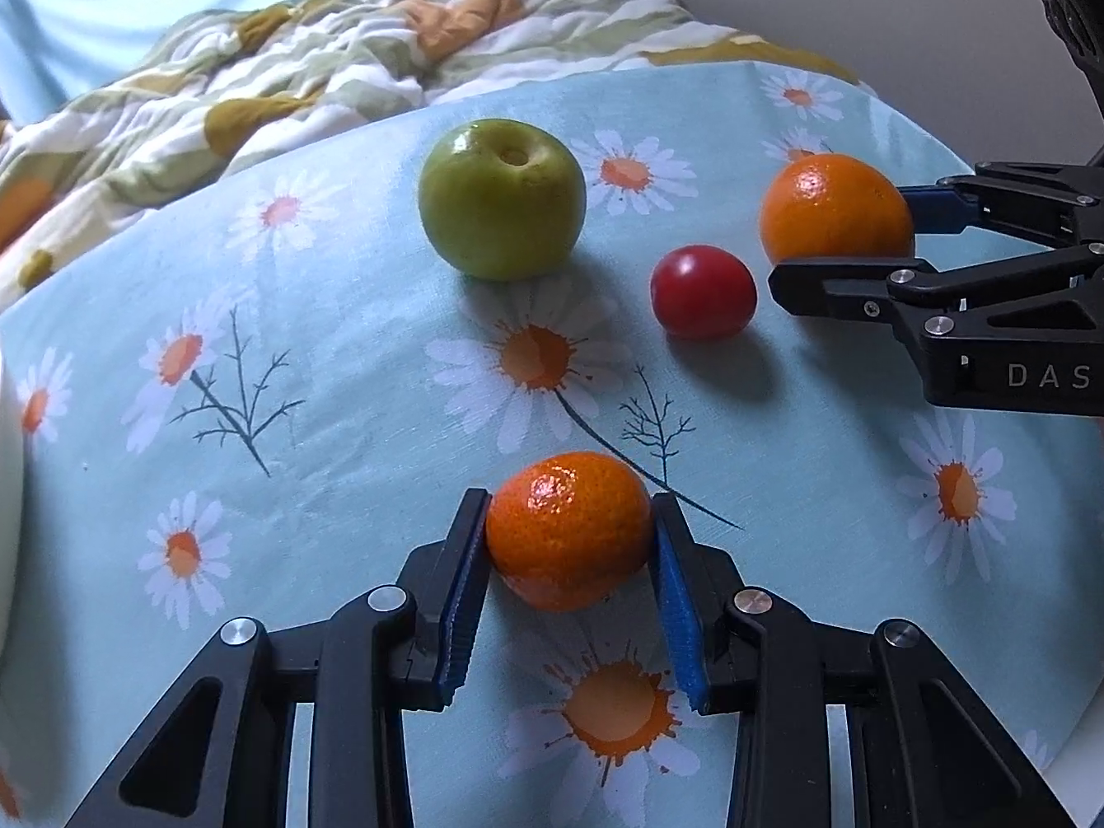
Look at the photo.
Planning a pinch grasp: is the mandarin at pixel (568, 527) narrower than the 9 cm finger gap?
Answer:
Yes.
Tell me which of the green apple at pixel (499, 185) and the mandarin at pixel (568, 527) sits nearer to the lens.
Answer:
mandarin
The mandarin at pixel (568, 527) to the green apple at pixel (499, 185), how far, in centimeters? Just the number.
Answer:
9.0
